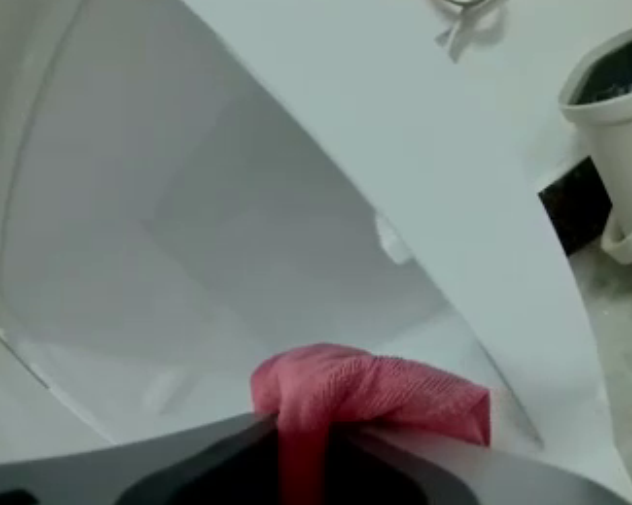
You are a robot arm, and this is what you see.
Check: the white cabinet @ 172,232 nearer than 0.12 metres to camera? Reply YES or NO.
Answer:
NO
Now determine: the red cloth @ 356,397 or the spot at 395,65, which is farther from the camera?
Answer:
The red cloth @ 356,397.
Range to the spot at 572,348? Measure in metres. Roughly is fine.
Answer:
The camera is 0.09 metres from the spot at 572,348.
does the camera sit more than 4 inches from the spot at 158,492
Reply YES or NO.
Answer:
NO
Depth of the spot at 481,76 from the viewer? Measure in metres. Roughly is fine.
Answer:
I'd estimate 0.26 metres.
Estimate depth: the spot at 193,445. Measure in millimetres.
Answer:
Estimated at 67 millimetres.
